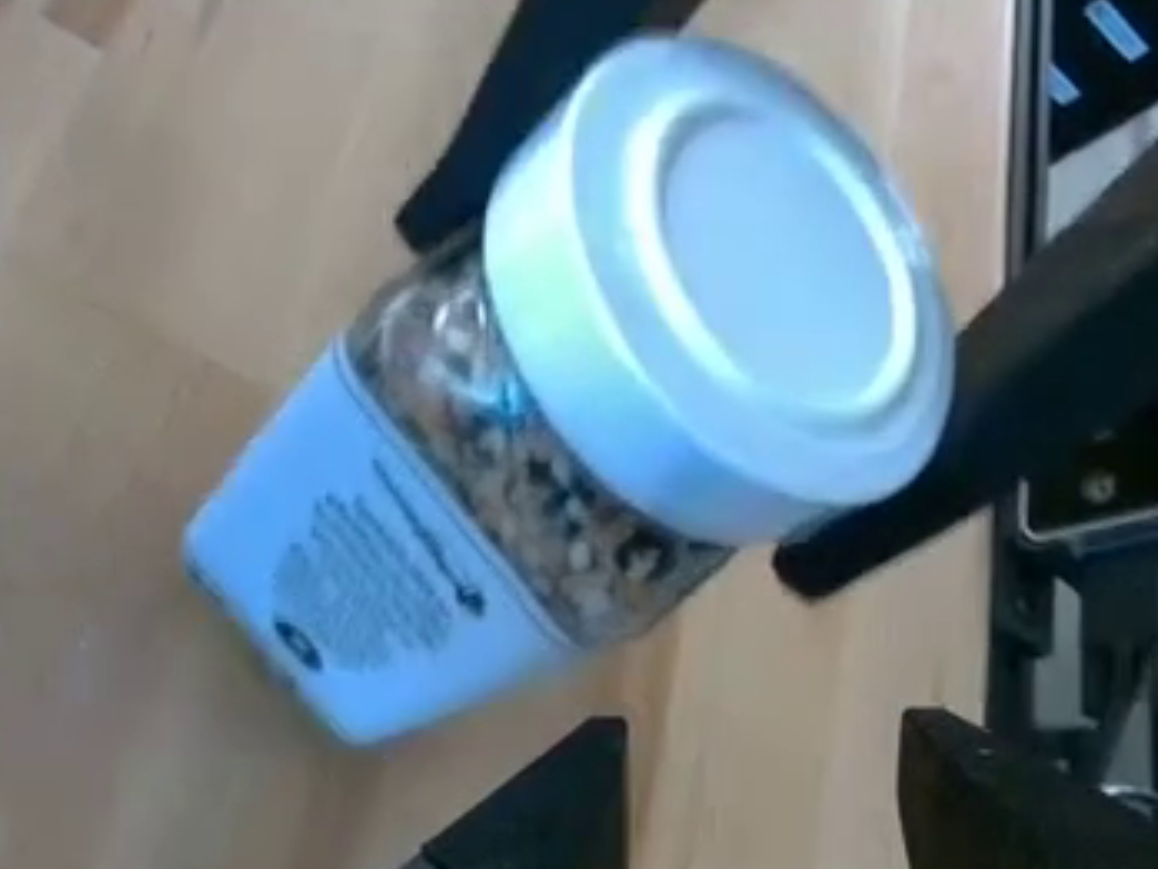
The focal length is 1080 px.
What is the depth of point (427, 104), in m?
0.211
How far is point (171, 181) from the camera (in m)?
0.174
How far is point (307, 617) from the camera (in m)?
0.132
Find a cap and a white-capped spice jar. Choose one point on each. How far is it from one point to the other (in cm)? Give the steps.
Cap: at (710, 271), depth ≈ 8.6 cm
White-capped spice jar: at (637, 384), depth ≈ 7.9 cm
Difference across the image ≈ 1.2 cm
Depth difference = 8.6 - 7.9 = 0.7 cm
Total distance = sqrt(difference across the image^2 + depth difference^2) = sqrt(1.2^2 + 0.7^2) = 1.4 cm
